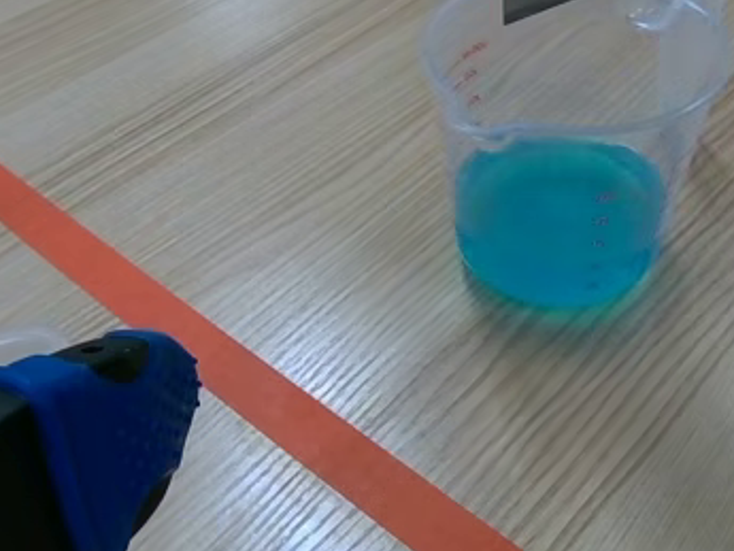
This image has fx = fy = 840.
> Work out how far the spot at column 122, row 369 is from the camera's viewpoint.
10.0 cm.
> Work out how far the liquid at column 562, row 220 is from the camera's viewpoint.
25.5 cm.
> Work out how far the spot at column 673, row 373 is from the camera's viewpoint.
26.3 cm.
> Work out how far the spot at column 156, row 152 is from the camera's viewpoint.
37.7 cm.
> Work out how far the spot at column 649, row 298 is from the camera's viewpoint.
28.6 cm.
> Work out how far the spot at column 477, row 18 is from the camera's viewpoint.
28.1 cm.
